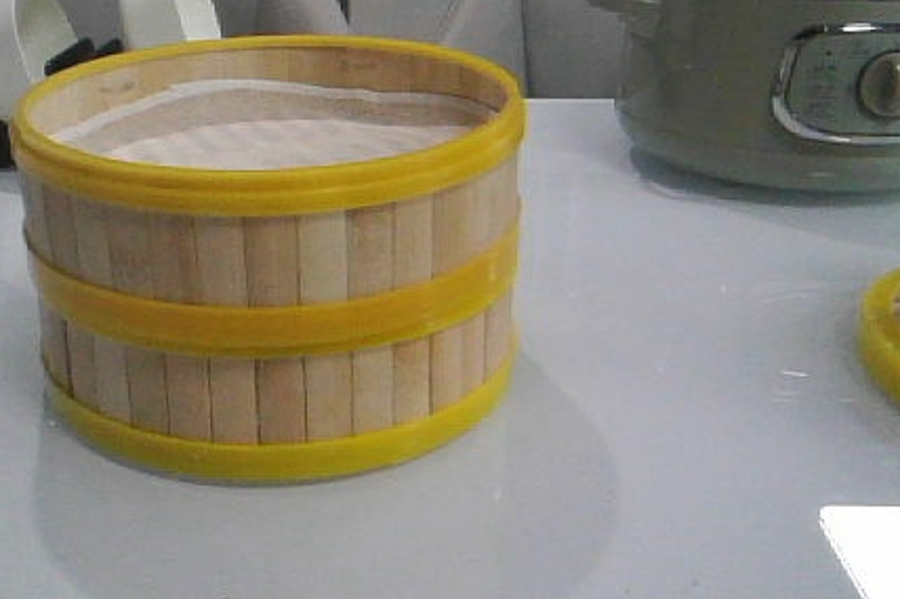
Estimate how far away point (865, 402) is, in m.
0.458
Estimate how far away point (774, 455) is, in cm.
42.4
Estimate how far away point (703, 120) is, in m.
0.683
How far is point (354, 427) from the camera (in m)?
0.398
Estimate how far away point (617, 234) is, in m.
0.650
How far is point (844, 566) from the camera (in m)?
0.361
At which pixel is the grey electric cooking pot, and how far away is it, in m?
(810, 49), 0.633 m
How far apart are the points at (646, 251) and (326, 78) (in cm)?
22.5
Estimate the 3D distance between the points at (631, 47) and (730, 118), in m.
0.099
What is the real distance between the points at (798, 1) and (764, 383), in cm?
28.4
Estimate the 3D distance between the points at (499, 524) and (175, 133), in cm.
26.2
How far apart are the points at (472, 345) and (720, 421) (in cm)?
11.9
